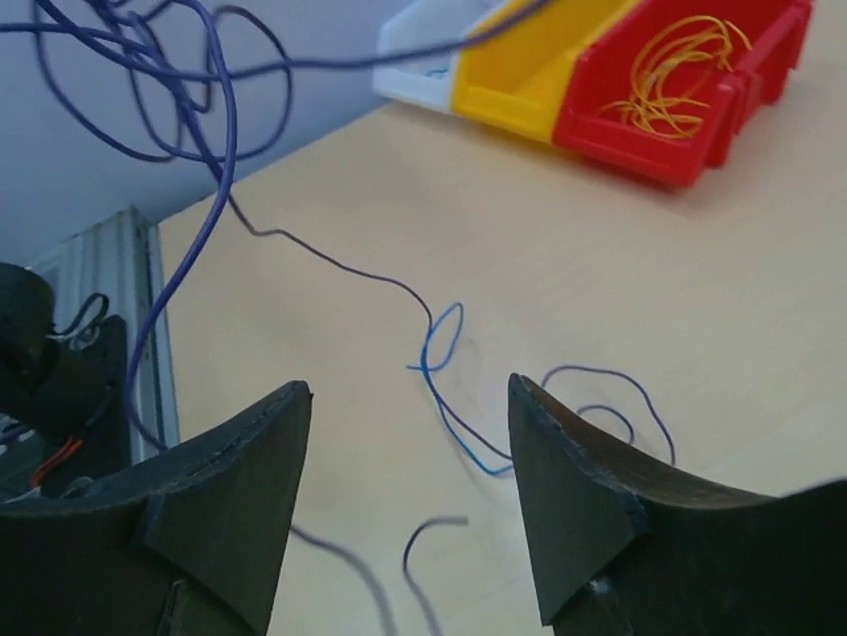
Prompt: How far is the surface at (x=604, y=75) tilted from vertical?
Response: 5 deg

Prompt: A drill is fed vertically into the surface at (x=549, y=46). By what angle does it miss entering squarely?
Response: 84 deg

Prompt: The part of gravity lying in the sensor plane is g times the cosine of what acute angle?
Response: 49 deg

